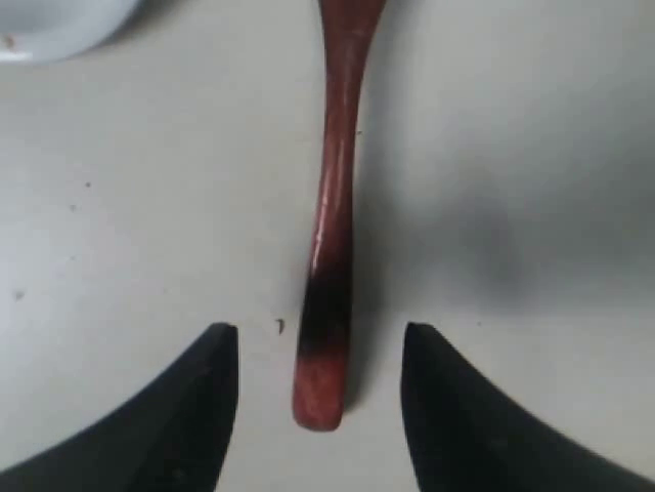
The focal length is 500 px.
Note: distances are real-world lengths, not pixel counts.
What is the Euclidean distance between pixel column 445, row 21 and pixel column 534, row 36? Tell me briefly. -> Roughly 0.9 in in a straight line.
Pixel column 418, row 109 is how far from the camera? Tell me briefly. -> Roughly 5.3 in.
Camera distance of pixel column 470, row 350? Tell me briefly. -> Roughly 6.0 in from the viewpoint.
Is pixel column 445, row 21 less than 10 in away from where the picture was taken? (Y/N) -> Y
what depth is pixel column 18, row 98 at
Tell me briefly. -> Around 5.2 in.
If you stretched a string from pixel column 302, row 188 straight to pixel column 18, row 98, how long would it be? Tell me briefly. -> The distance is about 3.0 in.
